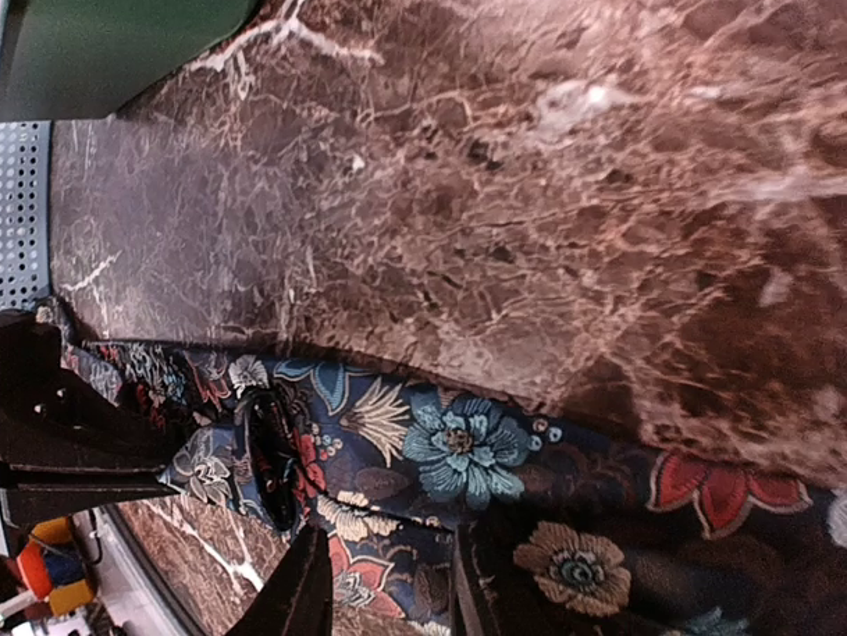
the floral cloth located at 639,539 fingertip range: 51 mm.
